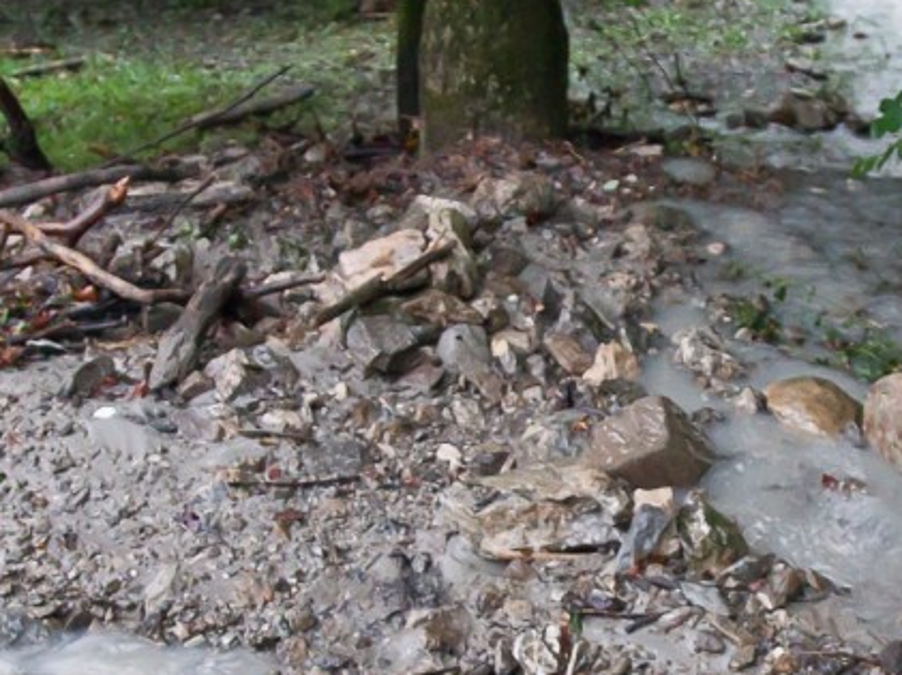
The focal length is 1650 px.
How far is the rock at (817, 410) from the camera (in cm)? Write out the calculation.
Endpoints: (762, 393), (861, 418)
Actual size: about 31.1 cm
Size in pixels = sqrt((861 - 762)^2 + (418 - 393)^2) = 102 px
Depth = focal length * actual size / size in pixels = 1650 * 31.1 / 102 = 503.1 cm
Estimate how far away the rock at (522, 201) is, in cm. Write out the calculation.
Endpoints: (471, 196), (563, 200)
Actual size: about 33.0 cm
Size in pixels = sqrt((563 - 471)^2 + (200 - 196)^2) = 92 px
Depth = focal length * actual size / size in pixels = 1650 * 33.0 / 92 = 591.8 cm
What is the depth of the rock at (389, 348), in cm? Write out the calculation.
Endpoints: (345, 344), (421, 344)
Actual size: about 24.3 cm
Size in pixels = 421 - 345 = 76 px
Depth = focal length * actual size / size in pixels = 1650 * 24.3 / 76 = 527.6 cm
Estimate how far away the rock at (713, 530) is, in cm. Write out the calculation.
Endpoints: (689, 494), (735, 564)
Actual size: about 23.2 cm
Size in pixels = sqrt((735 - 689)^2 + (564 - 494)^2) = 84 px
Depth = focal length * actual size / size in pixels = 1650 * 23.2 / 84 = 455.7 cm
